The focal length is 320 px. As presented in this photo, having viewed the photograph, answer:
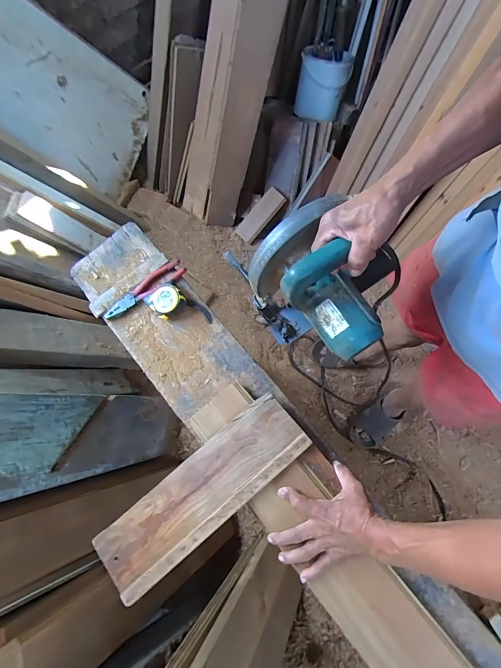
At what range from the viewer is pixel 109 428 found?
2.828 ft

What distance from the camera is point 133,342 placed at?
679mm

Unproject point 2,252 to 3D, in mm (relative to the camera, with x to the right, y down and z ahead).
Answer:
(-637, -209, 834)

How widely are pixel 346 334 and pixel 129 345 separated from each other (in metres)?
0.444

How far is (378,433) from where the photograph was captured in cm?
116.0

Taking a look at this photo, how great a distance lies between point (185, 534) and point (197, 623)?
29.2 centimetres

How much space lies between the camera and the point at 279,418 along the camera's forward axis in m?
0.577

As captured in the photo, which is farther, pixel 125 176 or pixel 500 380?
pixel 125 176

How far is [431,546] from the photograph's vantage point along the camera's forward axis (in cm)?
38.3

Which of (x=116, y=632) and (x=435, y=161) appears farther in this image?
(x=116, y=632)

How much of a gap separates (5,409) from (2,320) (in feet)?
0.843

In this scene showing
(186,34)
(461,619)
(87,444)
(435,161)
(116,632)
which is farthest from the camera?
(186,34)

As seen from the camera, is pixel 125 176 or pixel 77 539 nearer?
pixel 77 539

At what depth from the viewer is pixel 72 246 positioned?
100.4cm

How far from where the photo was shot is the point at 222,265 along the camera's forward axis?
1.332m

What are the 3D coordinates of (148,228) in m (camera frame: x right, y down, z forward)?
(-0.412, -0.428, 1.317)

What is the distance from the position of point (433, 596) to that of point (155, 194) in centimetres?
150.4

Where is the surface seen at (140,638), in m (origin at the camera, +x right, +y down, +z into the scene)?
(-0.243, 0.671, 0.715)

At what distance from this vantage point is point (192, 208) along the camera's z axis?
1.340 meters

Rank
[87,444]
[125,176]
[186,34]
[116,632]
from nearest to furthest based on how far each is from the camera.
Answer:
1. [116,632]
2. [87,444]
3. [186,34]
4. [125,176]

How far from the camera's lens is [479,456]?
1.131 meters

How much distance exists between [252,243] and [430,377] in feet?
2.777

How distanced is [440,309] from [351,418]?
72.0 centimetres
